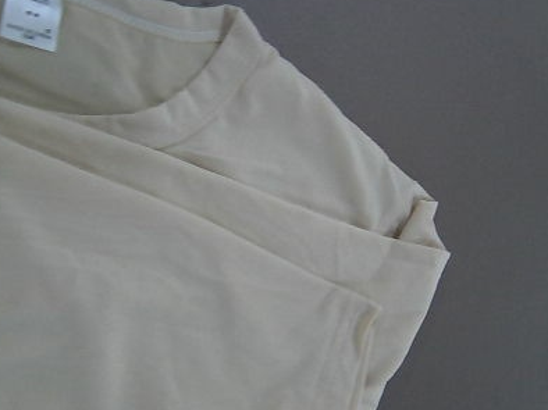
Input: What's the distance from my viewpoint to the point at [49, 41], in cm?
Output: 27.2 cm
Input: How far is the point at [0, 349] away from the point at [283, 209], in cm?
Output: 13.8 cm
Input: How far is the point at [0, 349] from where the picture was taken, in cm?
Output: 25.7 cm
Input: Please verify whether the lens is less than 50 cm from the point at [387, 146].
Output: yes
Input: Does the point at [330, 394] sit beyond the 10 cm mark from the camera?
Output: yes
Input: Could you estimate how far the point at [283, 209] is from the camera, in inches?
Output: 12.5 in
